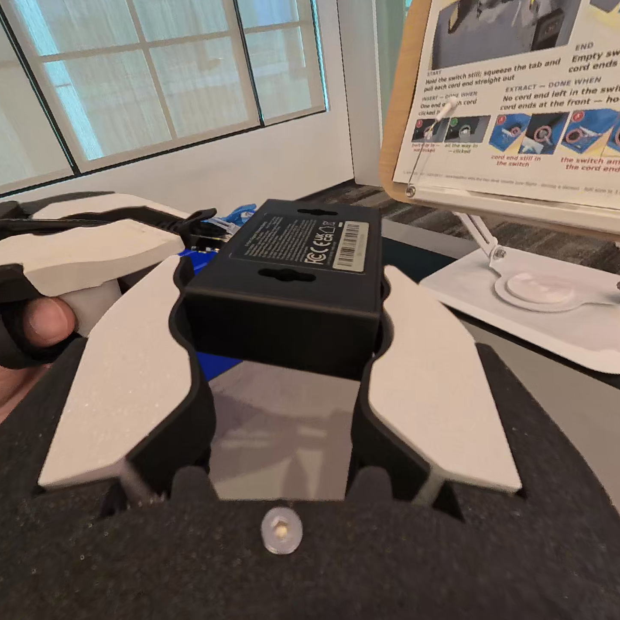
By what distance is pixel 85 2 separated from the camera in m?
1.971

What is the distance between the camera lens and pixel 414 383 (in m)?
0.079

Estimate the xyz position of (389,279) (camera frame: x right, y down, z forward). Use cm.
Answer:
(2.5, -1.1, 11.4)

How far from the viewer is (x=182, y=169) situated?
2.641 metres

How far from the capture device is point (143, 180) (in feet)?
8.226

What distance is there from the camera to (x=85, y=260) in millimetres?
120

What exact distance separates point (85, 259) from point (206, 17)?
10.582 ft

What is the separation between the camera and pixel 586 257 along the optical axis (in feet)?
5.861

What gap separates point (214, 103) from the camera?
264.7 cm

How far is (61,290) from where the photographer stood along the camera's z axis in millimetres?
124

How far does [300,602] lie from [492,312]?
1.360ft

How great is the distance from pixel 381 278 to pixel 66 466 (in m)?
0.094

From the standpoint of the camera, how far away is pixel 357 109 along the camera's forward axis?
10.563 feet

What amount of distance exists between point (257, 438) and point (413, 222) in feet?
8.132

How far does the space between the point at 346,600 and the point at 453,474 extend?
2.9cm

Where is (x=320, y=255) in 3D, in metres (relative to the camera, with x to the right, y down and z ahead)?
(0.003, -0.019, 0.114)

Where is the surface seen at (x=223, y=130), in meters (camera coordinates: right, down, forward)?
(-0.742, -1.533, 2.764)
